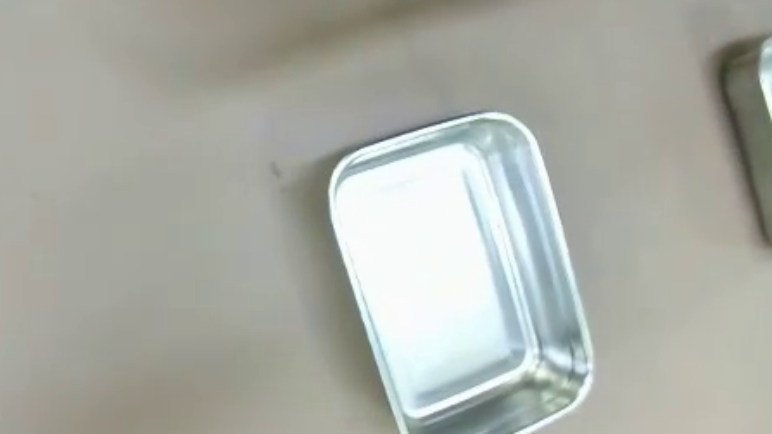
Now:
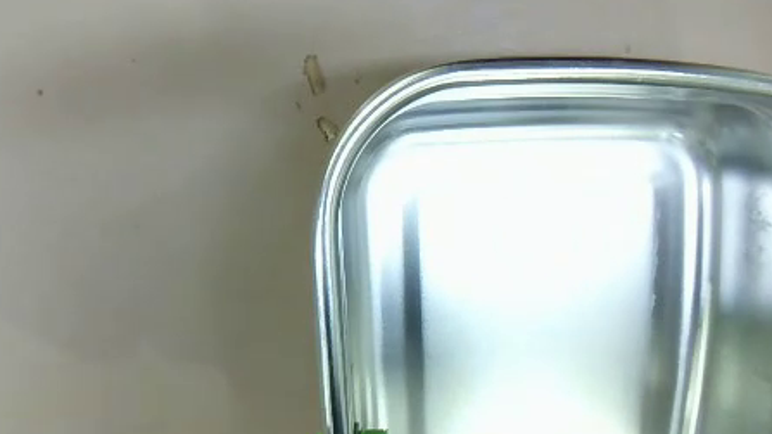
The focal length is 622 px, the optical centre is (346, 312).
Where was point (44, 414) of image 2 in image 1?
[183, 356]
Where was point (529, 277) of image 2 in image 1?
[386, 237]
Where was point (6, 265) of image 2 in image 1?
[156, 287]
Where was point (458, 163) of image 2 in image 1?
[342, 197]
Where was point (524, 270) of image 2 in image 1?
[383, 234]
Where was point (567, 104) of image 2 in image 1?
[381, 160]
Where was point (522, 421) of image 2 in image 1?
[405, 303]
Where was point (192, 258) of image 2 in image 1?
[242, 264]
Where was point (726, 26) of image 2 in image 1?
[452, 98]
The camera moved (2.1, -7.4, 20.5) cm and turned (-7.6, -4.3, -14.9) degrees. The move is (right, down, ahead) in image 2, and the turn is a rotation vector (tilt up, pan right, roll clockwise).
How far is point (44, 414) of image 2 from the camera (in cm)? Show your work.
Same point in image 1: (183, 356)
Lens distortion: too large to triangulate
Depth: about 16.7 cm
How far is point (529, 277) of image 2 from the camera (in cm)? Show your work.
Same point in image 1: (386, 237)
Lens distortion: small
Corrected for the turn = (386, 237) rotated by (7.6, 4.3, 14.9) degrees = (464, 171)
Parallax in y = 171 - 277 = -106 px
Pixels from centre = 171 - 312 = -141 px
Depth = (focal length * move down - pixels from centre * move ahead) / parallax = (622 * (-7.4) - (-141) * 20.5) / (-106) = (-4602.8 - (-2890.5)) / (-106) = -1712.3 / (-106) = 16.2 cm
